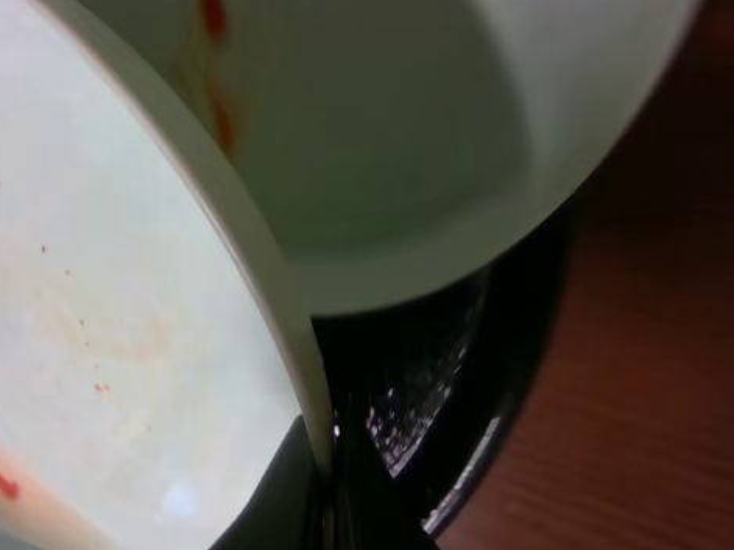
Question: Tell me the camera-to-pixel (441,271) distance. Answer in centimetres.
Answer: 16 centimetres

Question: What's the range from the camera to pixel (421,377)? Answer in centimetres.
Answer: 17 centimetres

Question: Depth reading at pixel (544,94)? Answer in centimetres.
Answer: 14 centimetres

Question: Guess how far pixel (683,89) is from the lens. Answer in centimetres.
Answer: 15 centimetres

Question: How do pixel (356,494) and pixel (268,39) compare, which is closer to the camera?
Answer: pixel (356,494)

